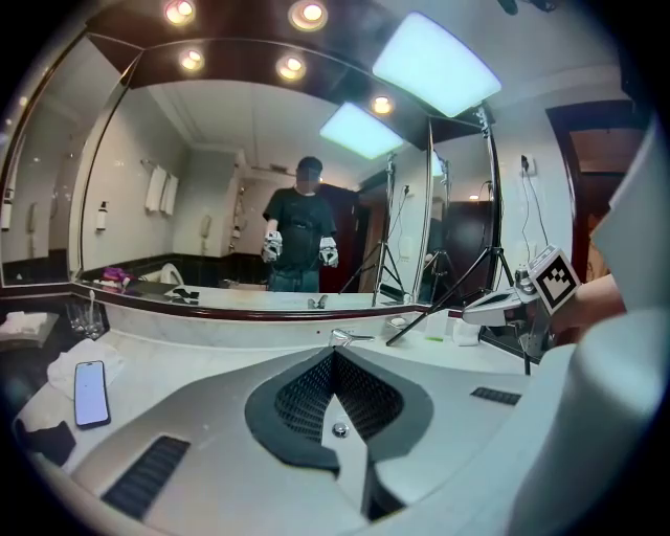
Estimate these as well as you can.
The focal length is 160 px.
What is the true 3D distance from the faucet located at x=351, y=337 to point x=335, y=313? Report lengths in meters.
0.116 m

What is the true 3D distance from point x=273, y=183 to point x=450, y=148? Report lengths in meters.
1.985 m

What is the true 3D distance from point x=258, y=271 to point x=218, y=369? Report lengths in meters.
1.844 m

What is the true 3D distance from point x=298, y=195 to point x=391, y=294? Report lengths in meters.
1.032 m

Tell me the distance between the camera and the faucet located at x=351, y=337. Report lengths in meters.
0.413 m

Point x=298, y=195 and point x=258, y=271: which of them is farther from the lens?
point x=258, y=271

